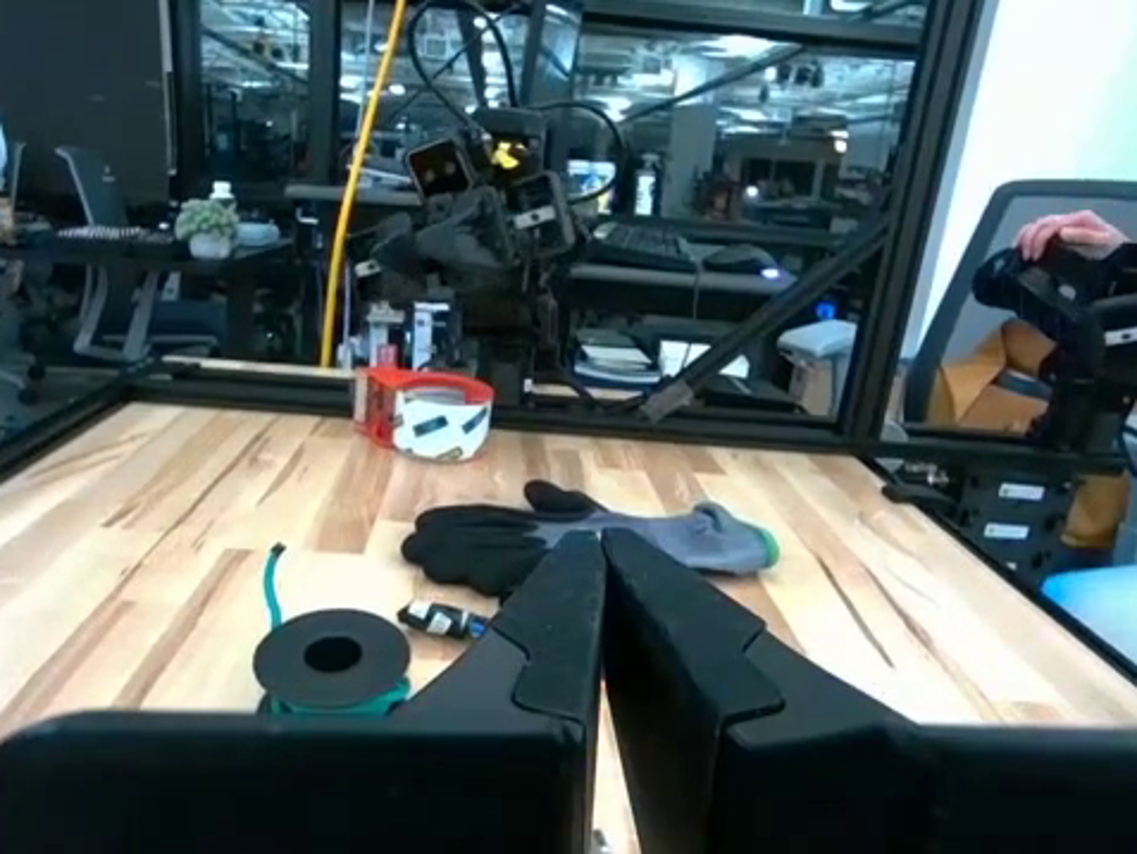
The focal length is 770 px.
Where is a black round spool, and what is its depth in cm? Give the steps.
Location: (330, 659)
Edges: (253, 661), (408, 661)
Apparent size = 408 − 253 = 155 px
Real size ≈ 6.7 cm
Distance = focal length × real size / apparent size = 770 × 6.7 / 155 = 33.3 cm
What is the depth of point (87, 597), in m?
0.43
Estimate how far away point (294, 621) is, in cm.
36.0
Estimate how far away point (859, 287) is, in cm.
74.8
